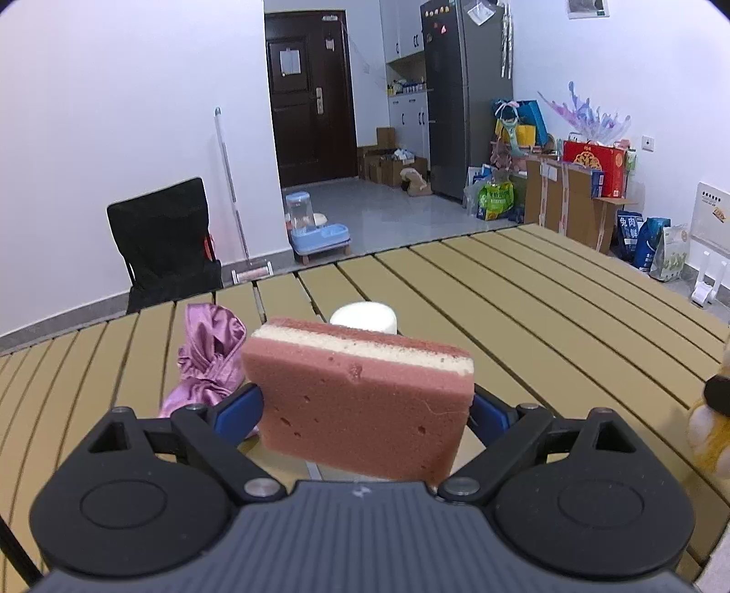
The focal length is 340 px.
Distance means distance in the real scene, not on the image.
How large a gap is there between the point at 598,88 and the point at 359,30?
9.381ft

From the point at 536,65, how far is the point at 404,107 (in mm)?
1744

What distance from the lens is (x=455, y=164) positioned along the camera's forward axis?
2.502 metres

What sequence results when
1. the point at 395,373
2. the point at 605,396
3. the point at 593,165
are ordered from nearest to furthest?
the point at 395,373, the point at 605,396, the point at 593,165

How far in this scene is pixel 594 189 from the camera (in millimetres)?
1357

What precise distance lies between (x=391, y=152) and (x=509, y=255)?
3580mm

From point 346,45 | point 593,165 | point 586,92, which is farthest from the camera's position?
point 346,45

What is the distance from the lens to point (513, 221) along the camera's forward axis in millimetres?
2174

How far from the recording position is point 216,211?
1450 millimetres

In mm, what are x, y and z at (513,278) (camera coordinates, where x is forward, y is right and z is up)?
(411, 194, 34)

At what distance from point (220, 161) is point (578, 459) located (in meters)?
1.616

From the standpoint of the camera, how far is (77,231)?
1191 millimetres

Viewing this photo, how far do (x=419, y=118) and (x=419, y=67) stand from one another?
24.97 inches

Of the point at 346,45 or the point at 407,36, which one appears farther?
the point at 346,45

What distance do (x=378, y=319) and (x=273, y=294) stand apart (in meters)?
0.178

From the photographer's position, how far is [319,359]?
0.118 m

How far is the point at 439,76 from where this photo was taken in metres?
2.261

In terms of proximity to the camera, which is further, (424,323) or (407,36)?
(407,36)

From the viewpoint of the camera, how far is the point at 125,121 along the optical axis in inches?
42.44

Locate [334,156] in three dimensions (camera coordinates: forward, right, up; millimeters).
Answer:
(3717, -338, 1733)

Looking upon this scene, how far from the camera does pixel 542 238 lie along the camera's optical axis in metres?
0.536

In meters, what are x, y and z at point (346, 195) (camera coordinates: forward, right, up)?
(3.153, -0.159, 1.049)

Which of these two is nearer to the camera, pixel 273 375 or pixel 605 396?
pixel 273 375
